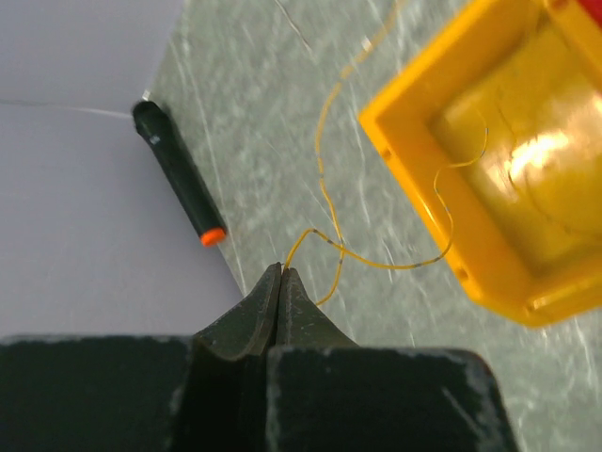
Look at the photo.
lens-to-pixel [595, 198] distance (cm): 22.9
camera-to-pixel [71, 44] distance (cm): 47.4
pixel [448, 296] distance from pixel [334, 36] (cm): 25.6
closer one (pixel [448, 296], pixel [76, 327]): pixel [448, 296]
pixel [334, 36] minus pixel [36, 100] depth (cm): -17.7
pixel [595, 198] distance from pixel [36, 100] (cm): 65.3
